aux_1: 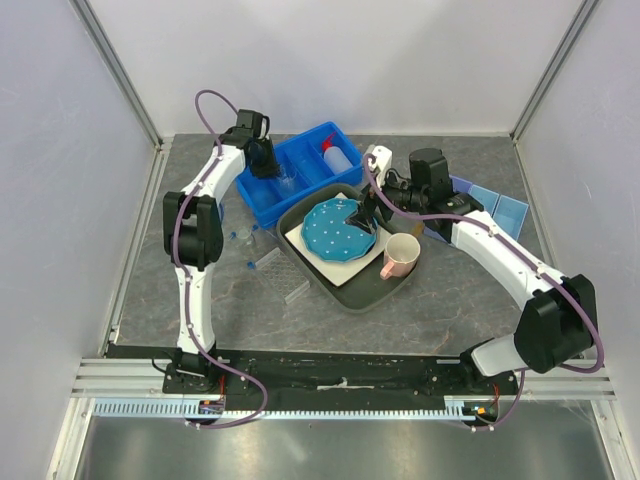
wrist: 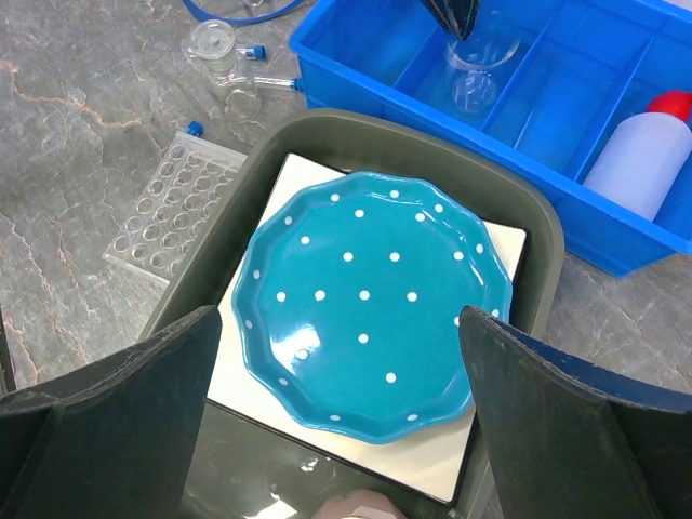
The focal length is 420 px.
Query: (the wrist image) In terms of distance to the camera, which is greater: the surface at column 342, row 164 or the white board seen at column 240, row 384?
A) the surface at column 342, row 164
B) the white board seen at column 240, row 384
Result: A) the surface at column 342, row 164
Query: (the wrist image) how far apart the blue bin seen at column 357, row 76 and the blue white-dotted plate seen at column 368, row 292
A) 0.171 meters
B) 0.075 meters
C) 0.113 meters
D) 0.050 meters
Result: A) 0.171 meters
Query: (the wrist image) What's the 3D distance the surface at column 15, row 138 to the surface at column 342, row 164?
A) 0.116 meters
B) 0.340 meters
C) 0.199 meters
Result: B) 0.340 meters
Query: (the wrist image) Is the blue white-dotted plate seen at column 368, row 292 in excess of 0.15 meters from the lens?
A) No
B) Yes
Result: B) Yes
